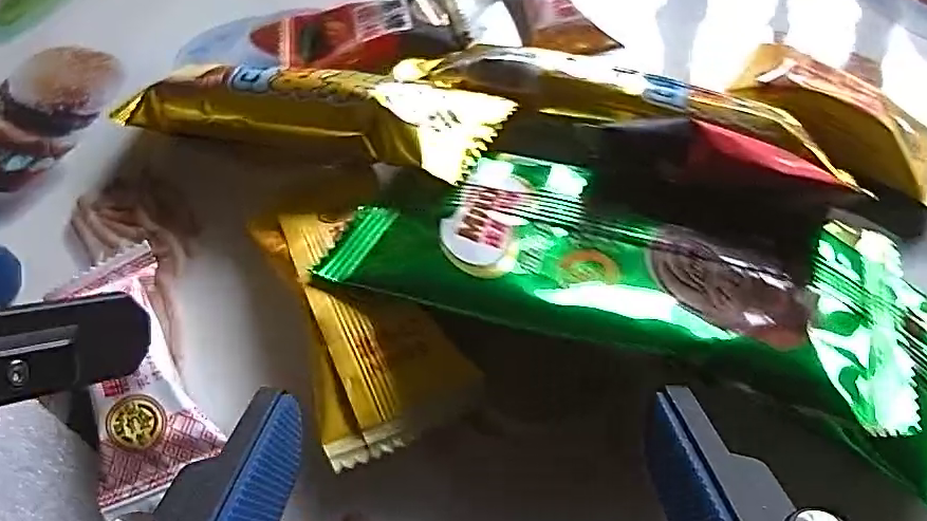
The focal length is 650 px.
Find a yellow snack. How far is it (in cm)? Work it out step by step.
Location: (314, 112)
Opposite edges: (305, 158), (320, 68)
Apparent size = sqrt((320 - 305)^2 + (158 - 68)^2) = 91 px
Real size: about 2.5 cm
Depth = focal length * real size / apparent size = 650 * 2.5 / 91 = 17.9 cm
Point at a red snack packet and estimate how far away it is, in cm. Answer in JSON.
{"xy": [155, 431], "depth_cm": 12.6}
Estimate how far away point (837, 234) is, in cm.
13.0
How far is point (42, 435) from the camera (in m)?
0.14
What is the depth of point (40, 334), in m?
0.11
